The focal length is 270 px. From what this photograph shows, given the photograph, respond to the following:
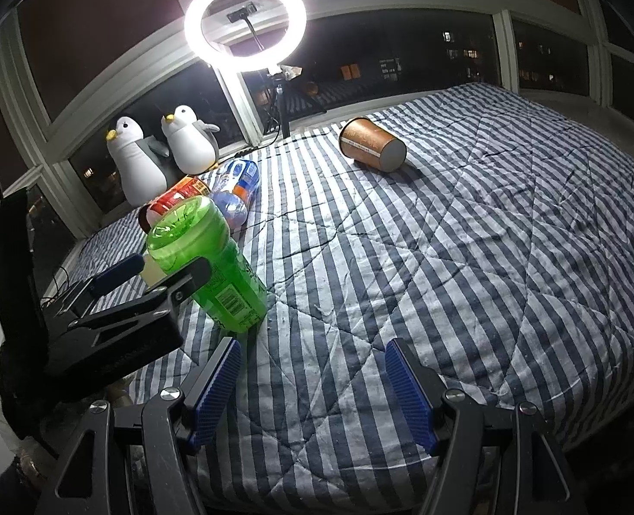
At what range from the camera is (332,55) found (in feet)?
1.931

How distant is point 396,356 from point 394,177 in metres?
0.302

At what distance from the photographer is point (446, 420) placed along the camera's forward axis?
2.55 inches

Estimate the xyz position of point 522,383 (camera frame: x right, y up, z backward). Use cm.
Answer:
(14.8, -8.7, -13.2)

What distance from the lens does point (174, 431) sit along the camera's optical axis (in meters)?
0.058

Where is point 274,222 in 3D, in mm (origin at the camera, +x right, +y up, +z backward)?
(-58, 47, -356)

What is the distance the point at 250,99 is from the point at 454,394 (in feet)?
2.487

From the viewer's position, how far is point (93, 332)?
3.61 inches

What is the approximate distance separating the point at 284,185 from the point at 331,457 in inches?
15.32

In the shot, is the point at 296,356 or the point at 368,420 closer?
the point at 368,420

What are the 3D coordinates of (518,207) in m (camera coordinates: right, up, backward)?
(0.237, 0.063, -0.243)

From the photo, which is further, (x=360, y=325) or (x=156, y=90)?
(x=156, y=90)

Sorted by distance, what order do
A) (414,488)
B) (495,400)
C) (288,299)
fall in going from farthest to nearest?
(288,299) → (495,400) → (414,488)

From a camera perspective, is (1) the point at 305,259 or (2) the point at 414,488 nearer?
(2) the point at 414,488

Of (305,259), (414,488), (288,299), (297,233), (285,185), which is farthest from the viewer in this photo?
(285,185)

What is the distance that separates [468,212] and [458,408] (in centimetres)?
25.6

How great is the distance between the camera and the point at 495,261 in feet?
0.688

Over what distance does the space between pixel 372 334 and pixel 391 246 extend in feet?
0.332

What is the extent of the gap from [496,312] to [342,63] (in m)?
0.738

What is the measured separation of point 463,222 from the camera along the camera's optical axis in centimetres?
25.4

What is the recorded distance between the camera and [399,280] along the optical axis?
23.1cm

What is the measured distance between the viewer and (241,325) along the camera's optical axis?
0.766 ft

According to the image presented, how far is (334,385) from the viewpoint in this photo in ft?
0.590
